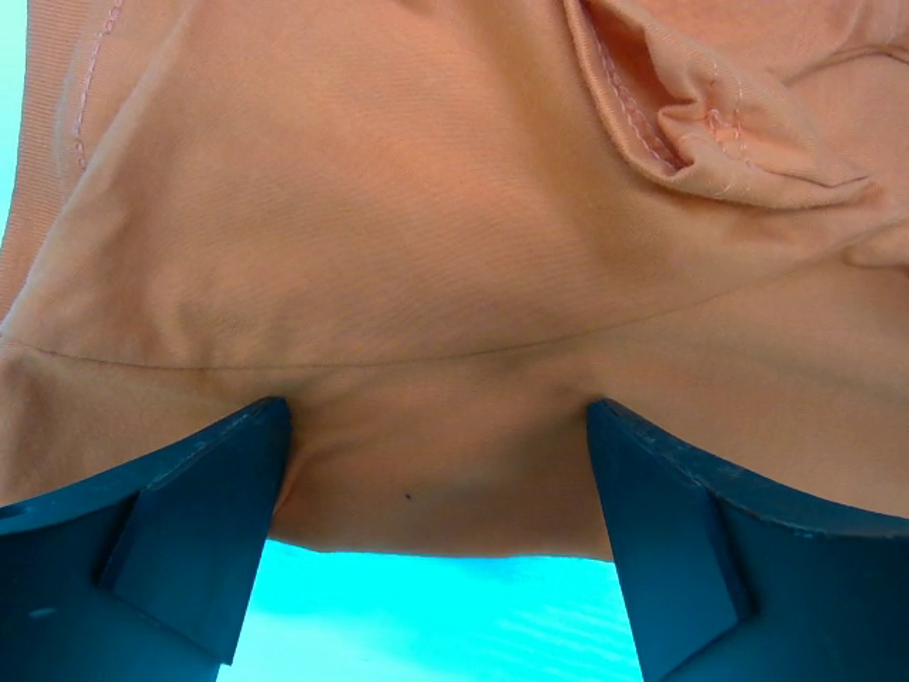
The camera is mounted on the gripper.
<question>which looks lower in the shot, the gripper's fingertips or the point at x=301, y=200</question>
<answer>The gripper's fingertips are lower in the shot.</answer>
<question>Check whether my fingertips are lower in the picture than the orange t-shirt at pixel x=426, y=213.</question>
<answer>Yes.</answer>
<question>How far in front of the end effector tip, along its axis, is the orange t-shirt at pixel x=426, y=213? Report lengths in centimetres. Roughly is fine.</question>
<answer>Close to 3 centimetres.</answer>
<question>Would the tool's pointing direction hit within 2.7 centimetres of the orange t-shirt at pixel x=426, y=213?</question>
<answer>No.</answer>
